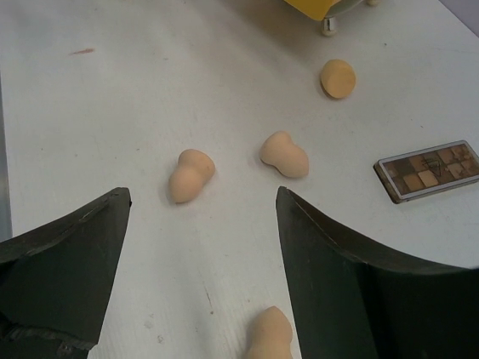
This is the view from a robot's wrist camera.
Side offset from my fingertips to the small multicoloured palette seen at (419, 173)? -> It's 0.238 m right.
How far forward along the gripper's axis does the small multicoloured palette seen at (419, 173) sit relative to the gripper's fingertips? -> The small multicoloured palette seen at (419, 173): 0.147 m.
